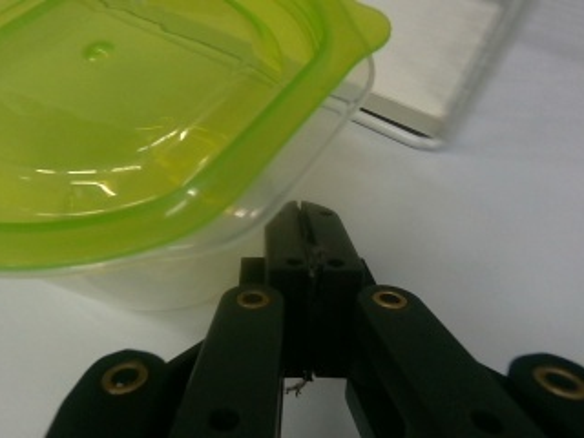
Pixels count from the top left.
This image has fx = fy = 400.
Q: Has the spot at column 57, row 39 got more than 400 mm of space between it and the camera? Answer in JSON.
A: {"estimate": false}
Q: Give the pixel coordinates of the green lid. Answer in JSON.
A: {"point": [101, 119]}
